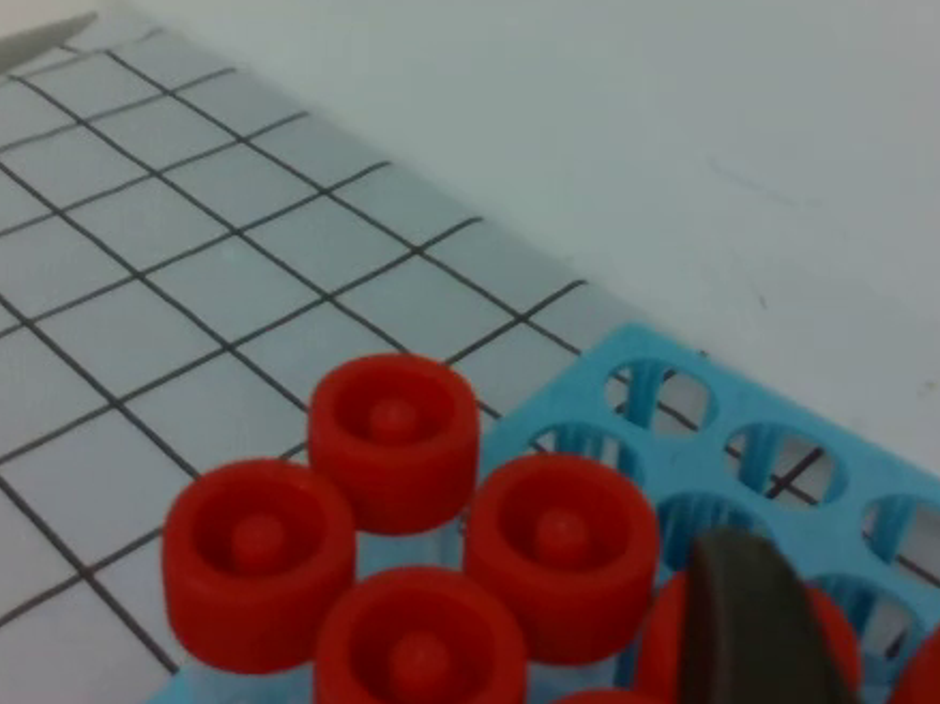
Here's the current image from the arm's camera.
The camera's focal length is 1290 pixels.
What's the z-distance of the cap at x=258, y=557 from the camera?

The cap at x=258, y=557 sits about 18.5 centimeters away.

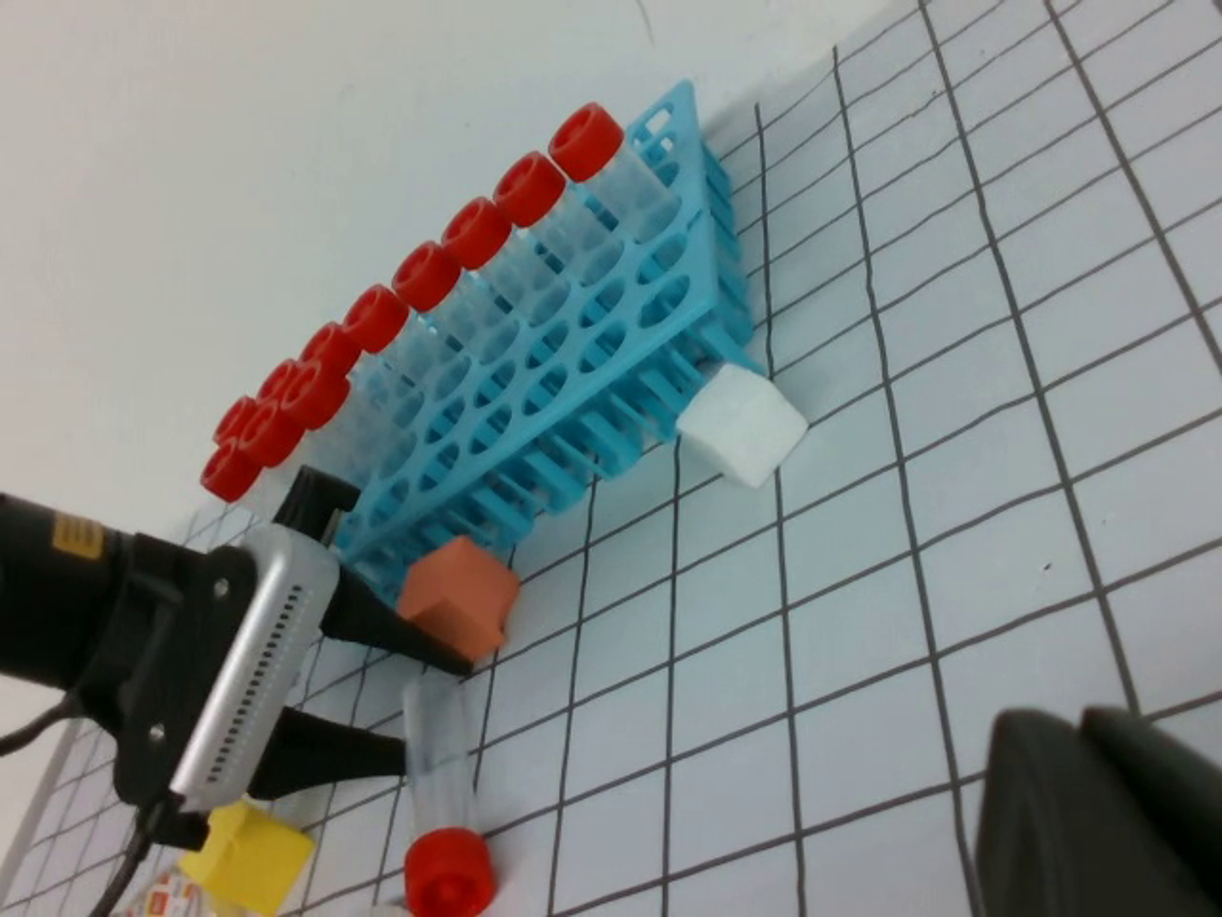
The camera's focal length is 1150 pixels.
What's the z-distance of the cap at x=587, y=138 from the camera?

The cap at x=587, y=138 sits about 46.7 centimeters away.

